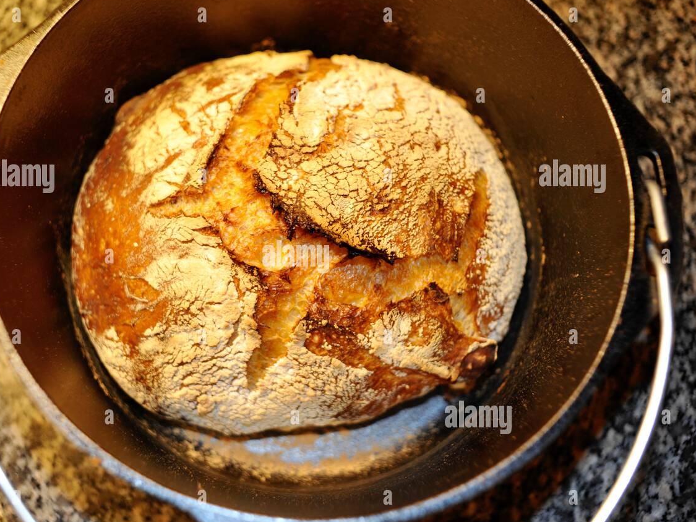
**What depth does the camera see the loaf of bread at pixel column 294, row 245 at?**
The distance between the lens and the loaf of bread at pixel column 294, row 245 is 35.2cm.

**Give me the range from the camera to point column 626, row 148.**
Point column 626, row 148 lies at roughly 35.1cm from the camera.

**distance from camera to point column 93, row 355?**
Looking through the camera, point column 93, row 355 is about 40.6cm away.

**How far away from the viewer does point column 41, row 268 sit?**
Along the camera's viewing axis, point column 41, row 268 is 39.4cm out.

